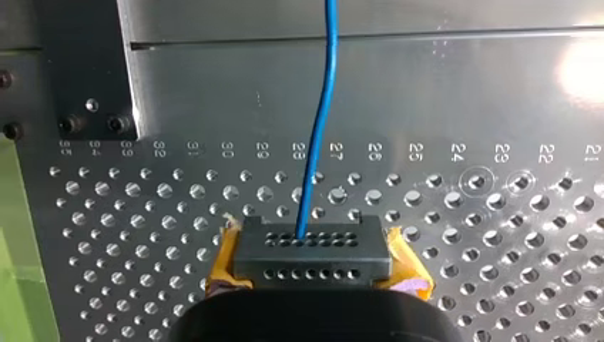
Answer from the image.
> How far does the perforated table at <499, 235> lie from the point of view of this shot? Roughly is fine.
22 centimetres
> How far does the surface at <29, 200> lie from the point of view of this shot? Roughly is fine.
27 centimetres
> How far does the surface at <148, 16> lie from the point of view of this shot? Roughly is fine.
22 centimetres
> How far does the surface at <345, 154> lie from the point of view of this shot? Roughly is fine.
22 centimetres
> How far does the surface at <104, 280> lie from the point of view of this shot? Roughly is fine.
28 centimetres
> How far does the surface at <187, 160> lie from the point of view of this shot? Roughly is fine.
24 centimetres
> camera to the surface at <150, 260> distance pls
Roughly is fine.
27 centimetres
